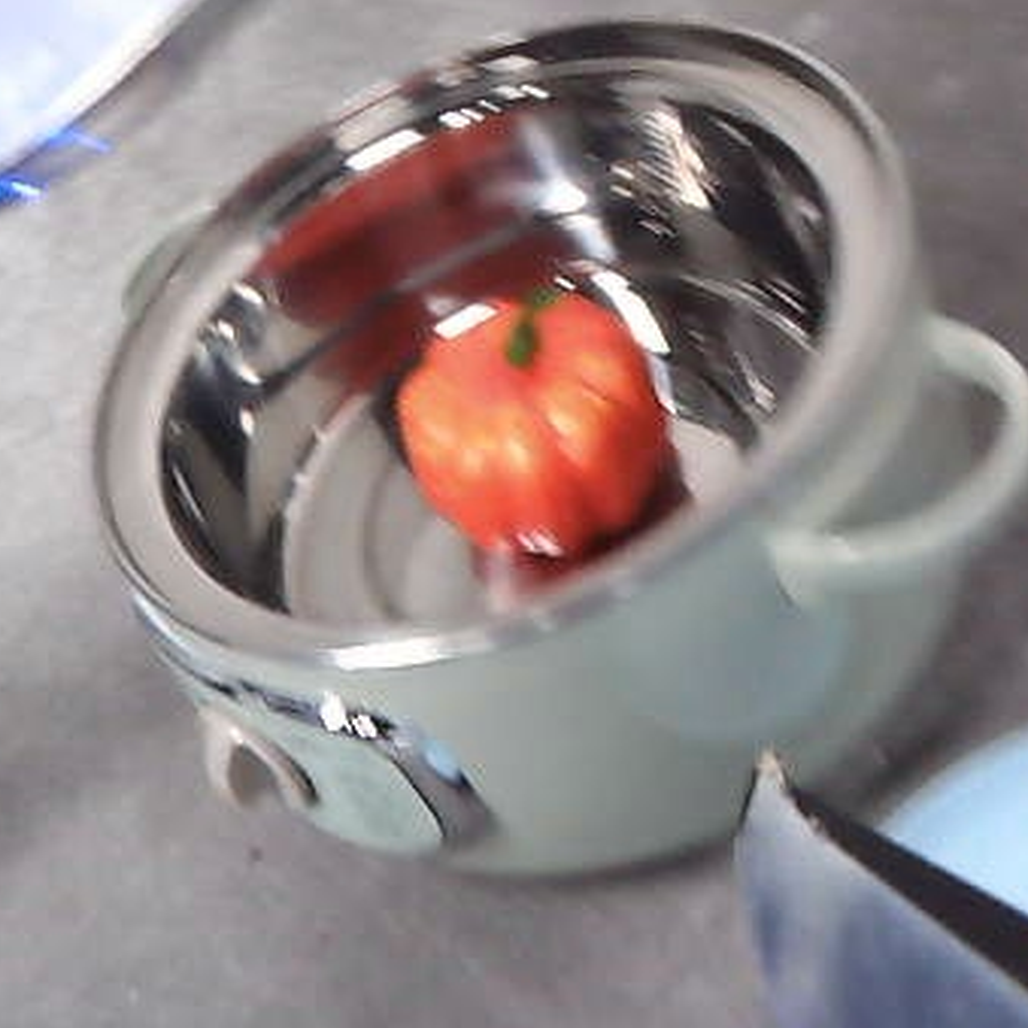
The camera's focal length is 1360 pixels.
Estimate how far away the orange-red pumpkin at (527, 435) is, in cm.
38.9
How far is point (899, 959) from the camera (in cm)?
10.1
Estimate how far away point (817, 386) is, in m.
0.310
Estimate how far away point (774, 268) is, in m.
0.392
